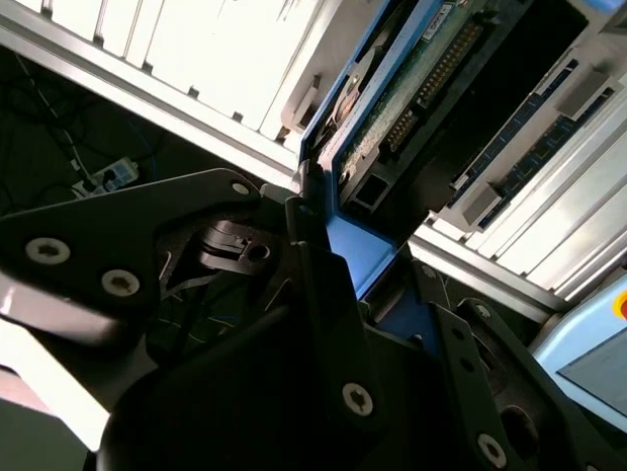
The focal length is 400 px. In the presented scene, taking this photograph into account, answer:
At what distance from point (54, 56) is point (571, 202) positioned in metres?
0.456

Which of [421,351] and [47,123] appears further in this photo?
[47,123]

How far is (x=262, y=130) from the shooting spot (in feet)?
1.108

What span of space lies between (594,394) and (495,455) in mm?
492

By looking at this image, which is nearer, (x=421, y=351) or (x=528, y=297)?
(x=421, y=351)

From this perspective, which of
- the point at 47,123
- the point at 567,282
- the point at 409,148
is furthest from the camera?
the point at 47,123

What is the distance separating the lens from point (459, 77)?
4.30 inches

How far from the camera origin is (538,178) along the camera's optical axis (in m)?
0.351

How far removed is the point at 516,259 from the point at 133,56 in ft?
1.276

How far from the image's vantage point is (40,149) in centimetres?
122.2

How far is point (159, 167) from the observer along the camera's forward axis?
1.245m

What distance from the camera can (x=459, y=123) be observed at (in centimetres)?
11.2

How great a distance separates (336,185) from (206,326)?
1.525 meters

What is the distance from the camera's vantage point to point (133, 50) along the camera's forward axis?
12.10 inches

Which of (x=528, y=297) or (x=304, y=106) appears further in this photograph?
(x=528, y=297)

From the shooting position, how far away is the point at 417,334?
0.103 metres

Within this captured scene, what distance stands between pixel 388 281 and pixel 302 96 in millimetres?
221

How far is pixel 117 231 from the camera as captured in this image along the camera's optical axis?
0.255 feet

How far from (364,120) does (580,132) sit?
268 mm

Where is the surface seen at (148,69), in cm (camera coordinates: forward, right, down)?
(31.5, -13.2, -13.2)

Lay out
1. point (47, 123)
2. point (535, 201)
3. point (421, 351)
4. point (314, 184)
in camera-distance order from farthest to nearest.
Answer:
1. point (47, 123)
2. point (535, 201)
3. point (314, 184)
4. point (421, 351)

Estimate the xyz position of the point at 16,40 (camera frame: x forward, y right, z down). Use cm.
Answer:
(30.4, -22.9, -15.1)

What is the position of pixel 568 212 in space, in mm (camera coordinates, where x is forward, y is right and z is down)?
(366, 235, -21)
